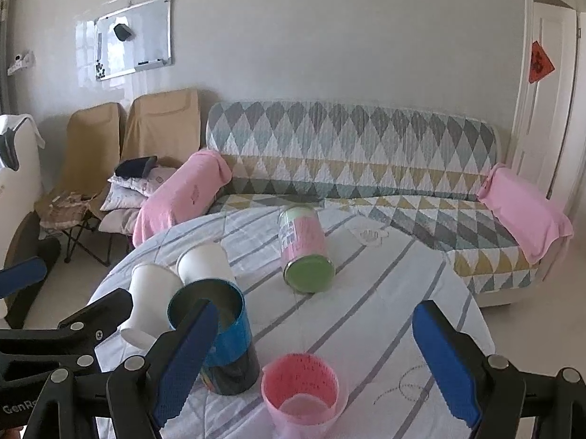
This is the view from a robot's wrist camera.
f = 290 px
Question: The pink paper label at (301, 235) stays put; to reach it, must the pink cup at (304, 395) move farther from the camera or closer to it?
Answer: farther

Question: As seen in the frame, should the pink cup at (304, 395) be carried up or down to reach the green lid at (309, 274)?
Answer: up

Question: To be at the green lid at (309, 274), must the pink cup at (304, 395) go farther from the camera or closer to it?
Answer: farther

Question: width of the green lid at (309, 274) less than 0.044 m?
Answer: no

Question: Tell me if the pink cup at (304, 395) is up or down from the pink paper label at (301, 235) in this photo.
Answer: down

